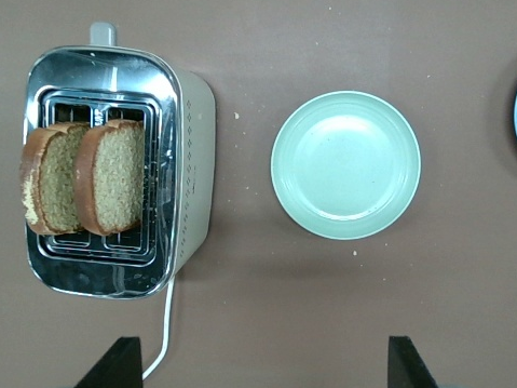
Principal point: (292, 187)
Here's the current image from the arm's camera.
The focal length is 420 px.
Tell me the x, y and z of the silver toaster as seen from the camera, in centimeters, with x right, y down, z forward.
(-11.0, -1.5, 45.3)
